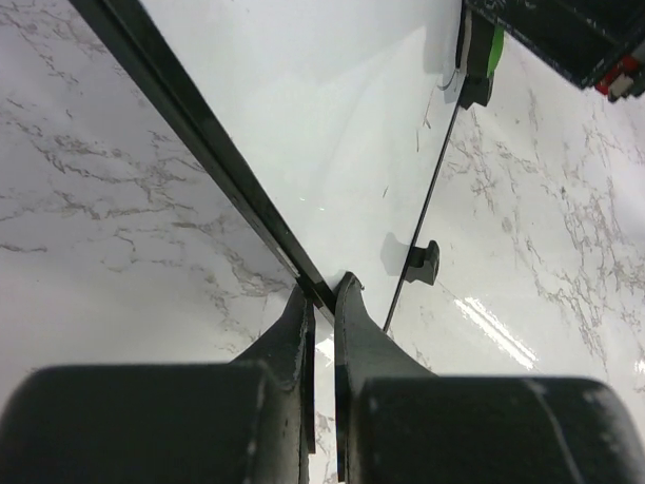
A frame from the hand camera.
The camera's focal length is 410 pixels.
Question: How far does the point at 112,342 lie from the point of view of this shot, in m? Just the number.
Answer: 0.171

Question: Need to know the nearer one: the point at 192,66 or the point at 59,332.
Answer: point at 192,66

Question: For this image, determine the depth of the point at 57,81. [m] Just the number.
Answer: 0.174

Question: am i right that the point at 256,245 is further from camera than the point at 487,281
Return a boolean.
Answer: False

